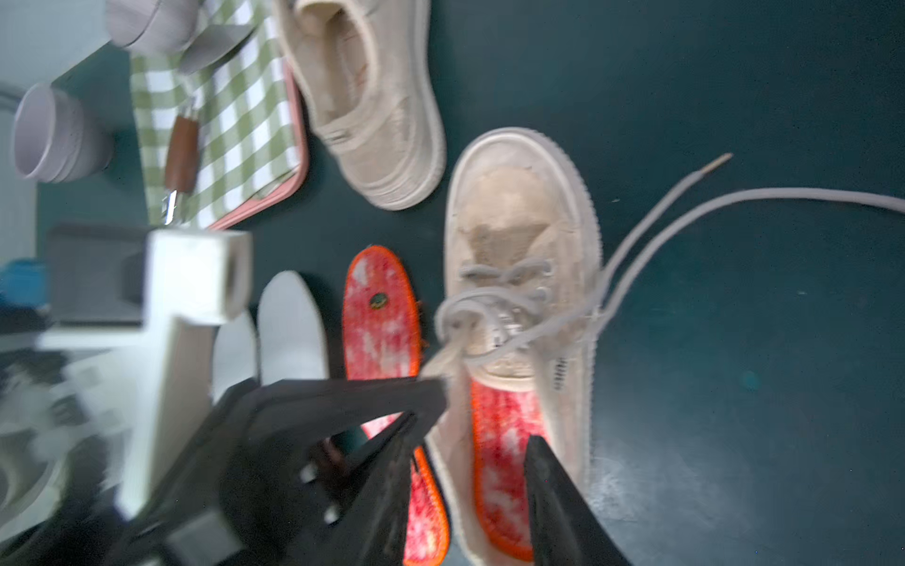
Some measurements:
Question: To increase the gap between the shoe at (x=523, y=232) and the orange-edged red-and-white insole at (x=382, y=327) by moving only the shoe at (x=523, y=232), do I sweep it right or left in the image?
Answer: Right

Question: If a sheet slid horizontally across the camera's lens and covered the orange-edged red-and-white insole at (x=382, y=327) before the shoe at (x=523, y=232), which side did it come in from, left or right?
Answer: Left

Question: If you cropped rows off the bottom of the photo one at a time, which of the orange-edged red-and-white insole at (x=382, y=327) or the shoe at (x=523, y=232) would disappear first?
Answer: The orange-edged red-and-white insole

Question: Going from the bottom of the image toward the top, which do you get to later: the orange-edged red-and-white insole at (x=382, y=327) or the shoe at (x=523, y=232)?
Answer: The shoe

